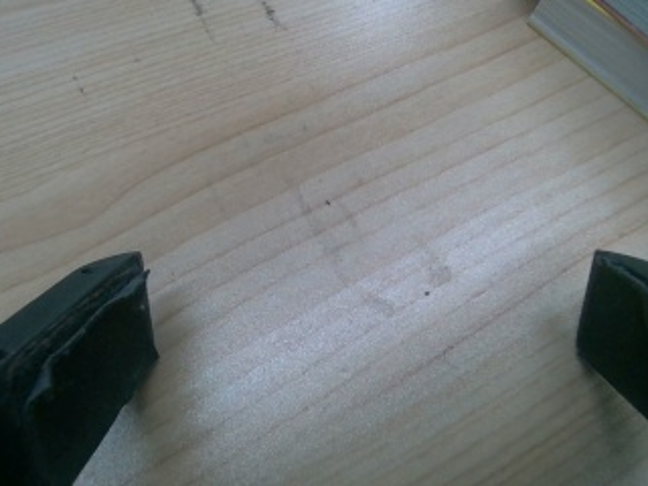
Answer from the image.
3 in: is the surface at (600, 209) farther than that from the camera? Answer yes or no.

Yes

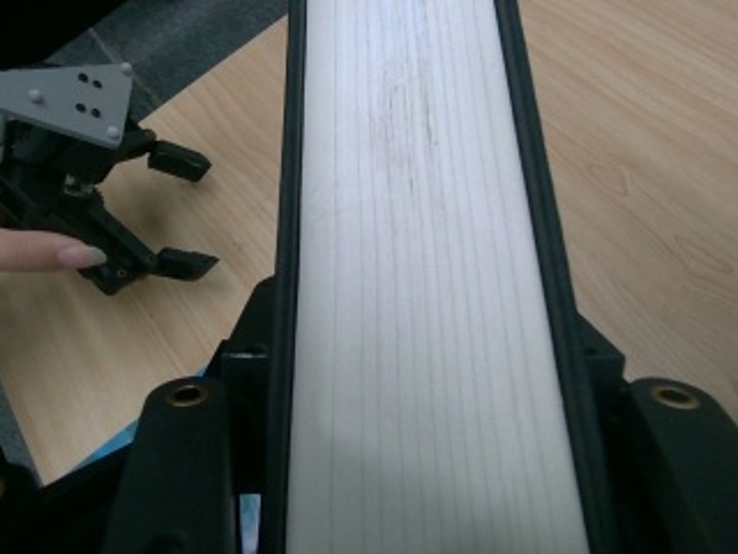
7 in: is the surface at (132, 303) farther than that from the camera? Answer yes or no.

Yes

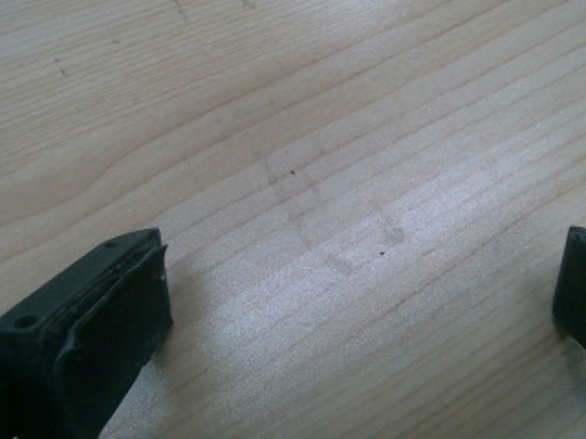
3 in: is the surface at (561, 185) farther than that from the camera? Answer yes or no.

Yes

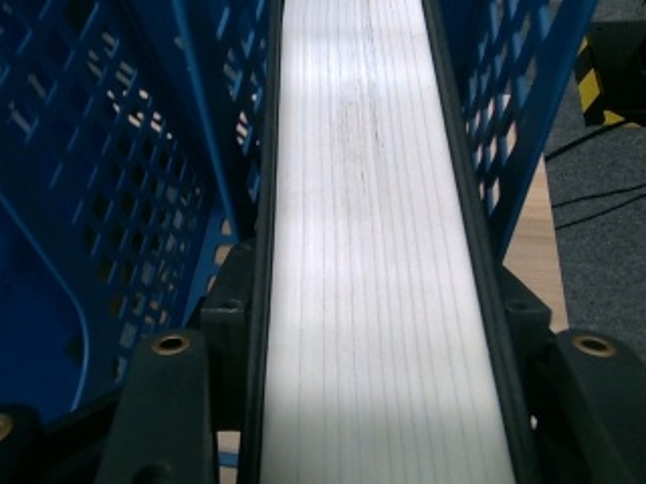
8 in: is the surface at (447, 198) farther than that from the camera? Answer yes or no.

No

